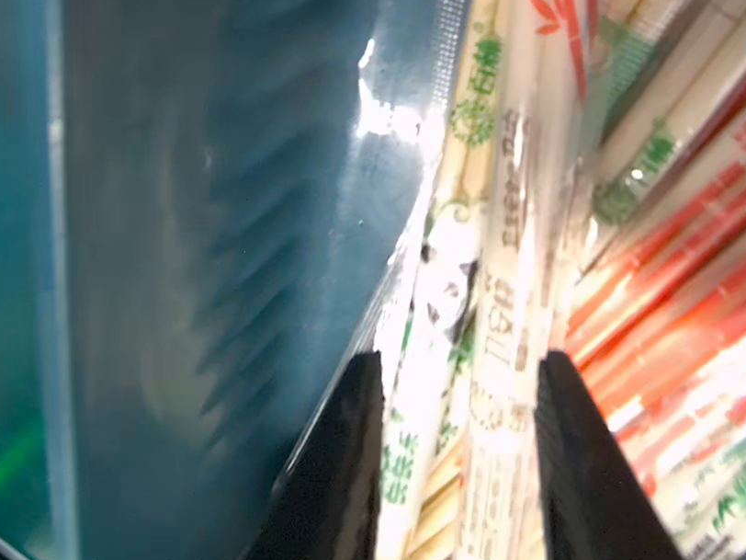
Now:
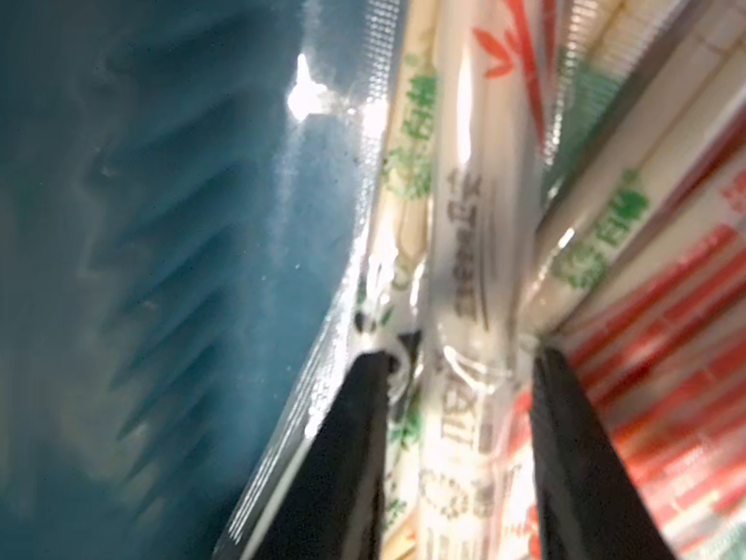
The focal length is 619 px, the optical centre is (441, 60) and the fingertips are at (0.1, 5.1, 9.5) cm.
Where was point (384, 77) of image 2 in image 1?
[453, 44]
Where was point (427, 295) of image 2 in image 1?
[485, 227]
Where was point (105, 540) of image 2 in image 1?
[177, 475]
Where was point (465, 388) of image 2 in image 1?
[507, 311]
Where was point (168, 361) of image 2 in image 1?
[241, 307]
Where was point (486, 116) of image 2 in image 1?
[537, 67]
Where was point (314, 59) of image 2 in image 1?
[385, 35]
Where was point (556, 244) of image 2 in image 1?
[594, 185]
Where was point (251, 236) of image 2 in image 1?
[324, 191]
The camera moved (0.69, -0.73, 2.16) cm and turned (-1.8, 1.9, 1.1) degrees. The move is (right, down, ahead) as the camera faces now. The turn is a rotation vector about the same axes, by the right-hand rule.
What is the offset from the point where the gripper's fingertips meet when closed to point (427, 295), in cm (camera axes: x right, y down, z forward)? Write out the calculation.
In image 1: (485, 227)
Lens distortion: small
With the camera's turn undone = (485, 227) rotated by (1.8, -1.9, -1.1) degrees = (467, 205)
Shift in y = 205 − 295 = -90 px
Pixels from centre = 205 − 60 = 145 px
Depth = (focal length × move down − pixels from centre × move ahead) / shift = (619 × (-0.73) − 145 × 2.16) / (-90) = (-451.87 − 313.2) / (-90) = -765.07 / (-90) = 8.5 cm
Right of the camera ≈ -0.2 cm
Down from the camera ≈ 3.0 cm
Offset = (right, down, depth) − fingertips = (-0.2, 3.0, 8.5) − (0.1, 5.1, 9.5) = (-0.3, -2.1, -1.0) cm
Would closing now pinch that exact spot? no
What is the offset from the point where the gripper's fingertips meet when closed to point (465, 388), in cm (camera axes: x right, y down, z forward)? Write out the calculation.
In image 1: (507, 311)
Lens distortion: small
With the camera's turn undone = (507, 311) rotated by (1.8, -1.9, -1.1) degrees = (490, 287)
Shift in y = 287 − 388 = -101 px
Pixels from centre = 287 − 60 = 227 px
Depth = (focal length × move down − pixels from centre × move ahead) / shift = (619 × (-0.73) − 227 × 2.16) / (-101) = (-451.87 − 490.32) / (-101) = -942.19 / (-101) = 9.3 cm
Right of the camera ≈ 0.4 cm
Down from the camera ≈ 4.6 cm
Offset = (right, down, depth) − fingertips = (0.4, 4.6, 9.3) − (0.1, 5.1, 9.5) = (0.3, -0.5, -0.2) cm
Would closing now pinch that exact spot? yes
